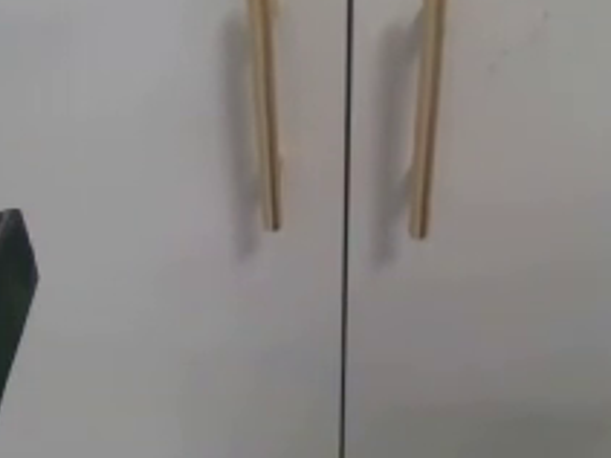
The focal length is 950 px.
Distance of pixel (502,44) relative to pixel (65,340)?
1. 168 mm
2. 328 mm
2. 328 mm
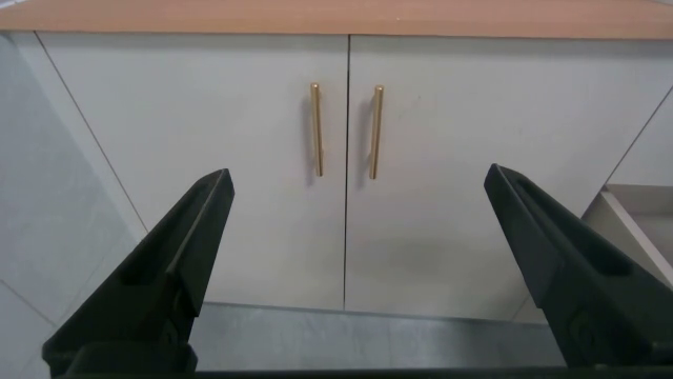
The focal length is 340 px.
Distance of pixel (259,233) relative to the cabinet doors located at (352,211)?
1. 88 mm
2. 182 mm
2. 182 mm
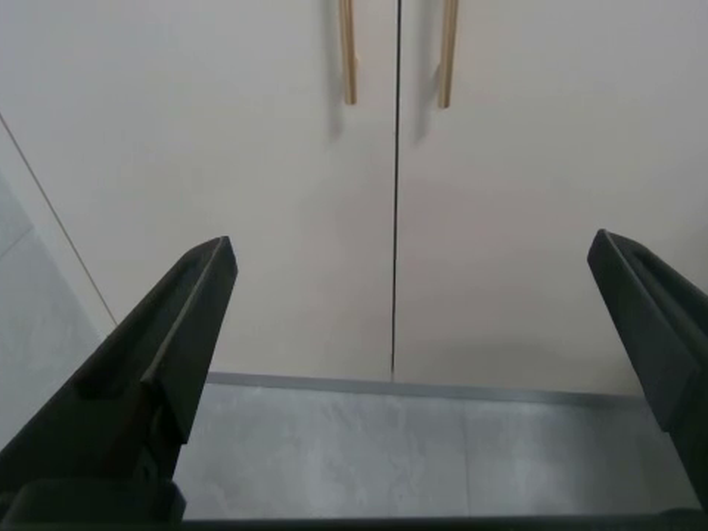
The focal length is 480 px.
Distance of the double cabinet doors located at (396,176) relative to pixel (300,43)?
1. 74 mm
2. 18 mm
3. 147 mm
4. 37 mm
3. 147 mm
